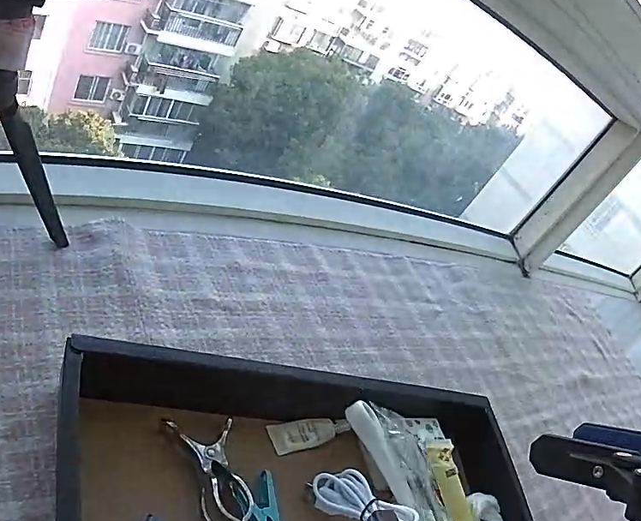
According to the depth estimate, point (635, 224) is 1045mm from the camera.
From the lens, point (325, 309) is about 490mm away.
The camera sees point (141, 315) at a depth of 372mm.
